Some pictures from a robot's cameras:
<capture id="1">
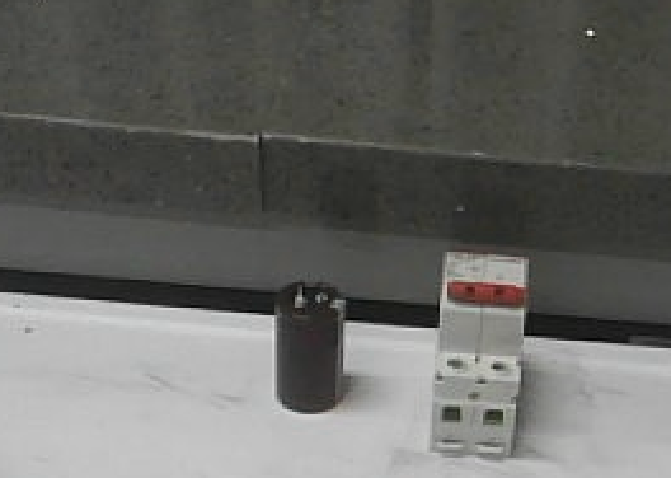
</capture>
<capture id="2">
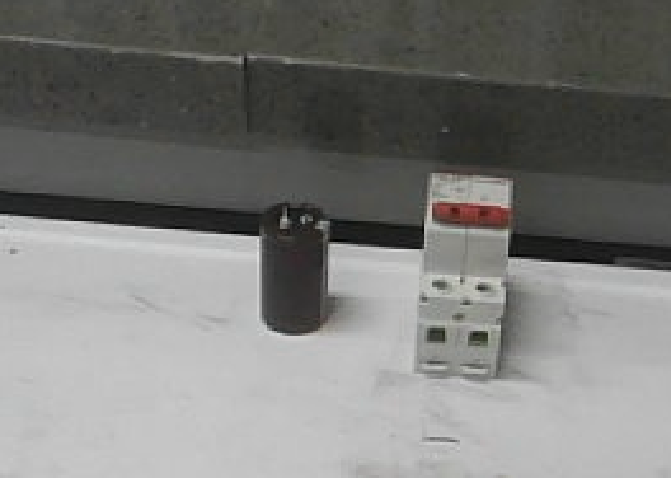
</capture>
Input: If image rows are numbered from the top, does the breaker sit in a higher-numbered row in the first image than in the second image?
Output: yes
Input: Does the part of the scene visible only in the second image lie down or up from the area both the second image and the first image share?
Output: down
